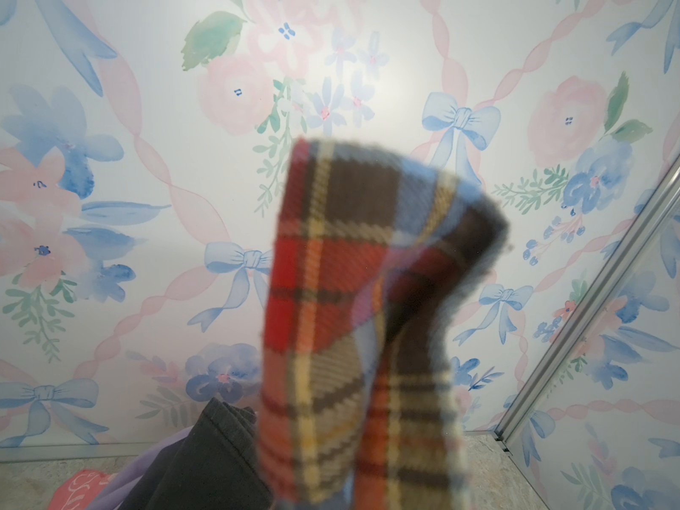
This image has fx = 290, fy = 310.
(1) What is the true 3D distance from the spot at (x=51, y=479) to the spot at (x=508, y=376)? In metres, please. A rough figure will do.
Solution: About 0.97 metres.
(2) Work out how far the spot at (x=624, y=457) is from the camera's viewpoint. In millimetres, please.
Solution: About 635 millimetres.
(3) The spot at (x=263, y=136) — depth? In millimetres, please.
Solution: About 391 millimetres.
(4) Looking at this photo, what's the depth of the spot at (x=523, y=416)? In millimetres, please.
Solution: About 819 millimetres.
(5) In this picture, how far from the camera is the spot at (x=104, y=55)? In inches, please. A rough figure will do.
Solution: About 12 inches.
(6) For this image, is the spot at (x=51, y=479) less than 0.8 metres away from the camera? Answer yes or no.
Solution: Yes.
